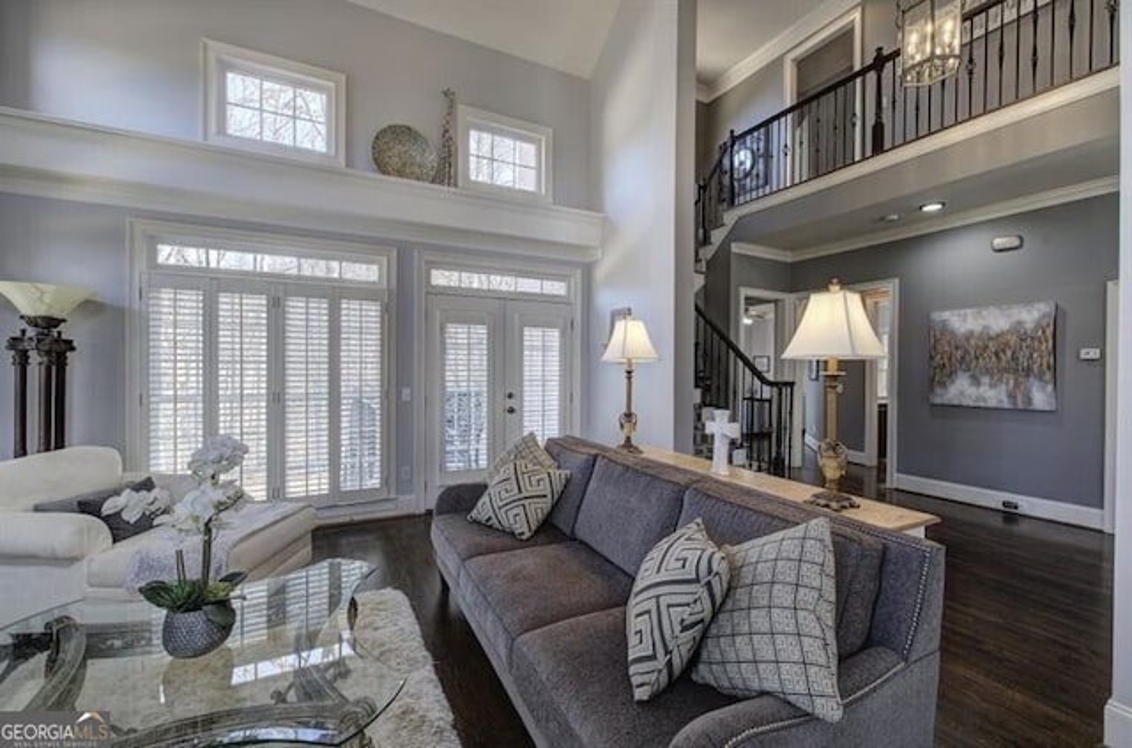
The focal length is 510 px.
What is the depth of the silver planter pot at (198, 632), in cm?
153.1
